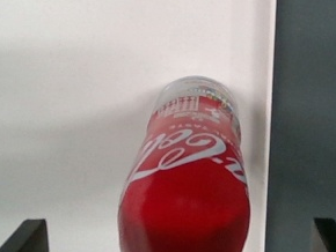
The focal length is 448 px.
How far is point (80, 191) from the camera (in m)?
0.295
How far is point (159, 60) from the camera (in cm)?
27.3
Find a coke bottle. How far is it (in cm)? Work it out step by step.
Pixel: (188, 201)
Edges: (118, 212), (249, 218)
Size in pixels = sqrt((249 - 118)**2 + (218 - 212)**2) = 131 px
Real size ~ 4.6 cm
Distance from the camera = focal length * real size / size in pixels = 448 * 4.6 / 131 = 15.7 cm
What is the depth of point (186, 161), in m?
0.165
